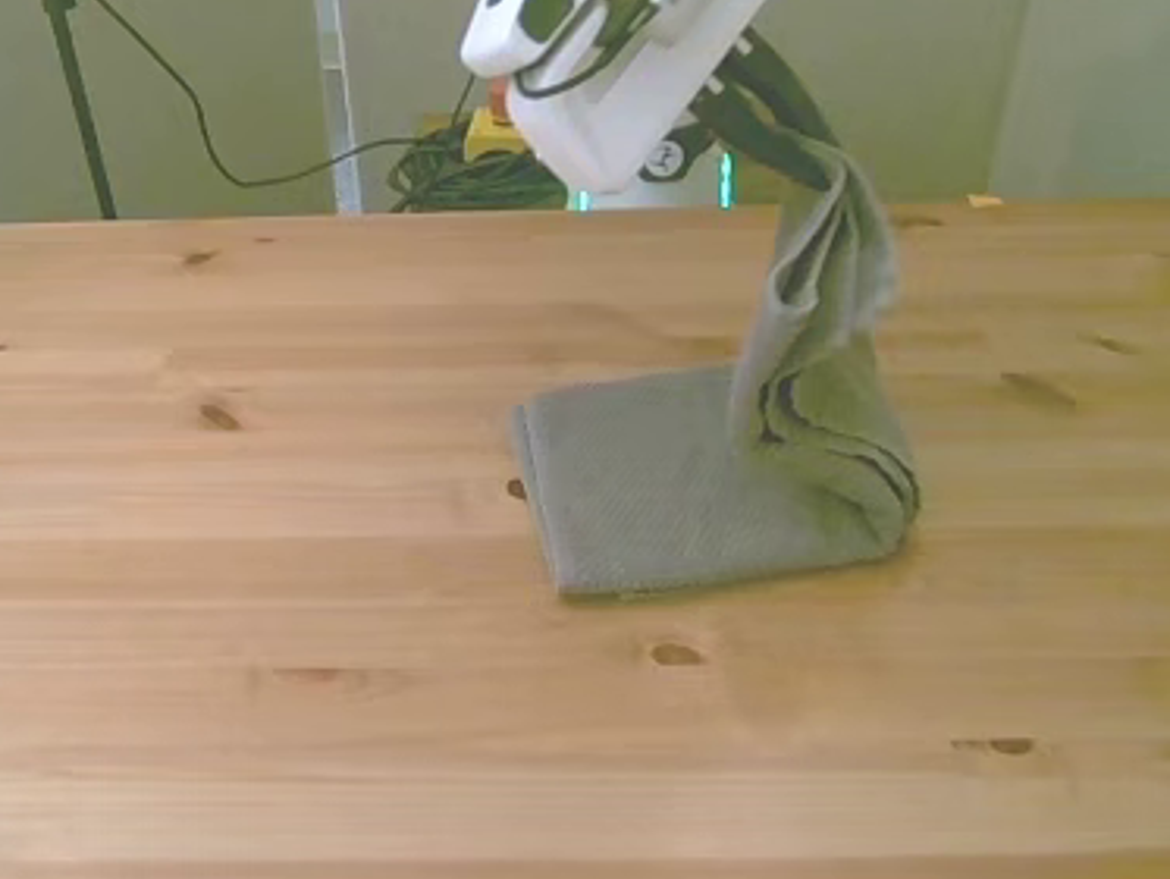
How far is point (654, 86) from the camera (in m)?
0.63
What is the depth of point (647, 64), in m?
0.63
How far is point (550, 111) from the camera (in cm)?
60.4
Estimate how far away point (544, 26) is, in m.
0.59
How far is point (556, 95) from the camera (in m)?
0.61
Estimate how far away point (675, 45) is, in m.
0.63
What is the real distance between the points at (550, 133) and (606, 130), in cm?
3.3
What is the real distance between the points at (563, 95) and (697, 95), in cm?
8.0
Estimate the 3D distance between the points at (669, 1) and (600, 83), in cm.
5.7
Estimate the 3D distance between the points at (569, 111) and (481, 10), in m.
0.07
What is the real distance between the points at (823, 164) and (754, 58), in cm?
7.1
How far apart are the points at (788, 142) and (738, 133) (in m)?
0.03
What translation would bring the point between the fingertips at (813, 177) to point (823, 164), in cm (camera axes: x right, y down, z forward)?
0.2, -0.6, -1.1
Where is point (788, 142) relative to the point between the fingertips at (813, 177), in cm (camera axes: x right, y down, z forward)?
-1.9, -1.6, -2.0
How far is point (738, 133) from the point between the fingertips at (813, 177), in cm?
5.7
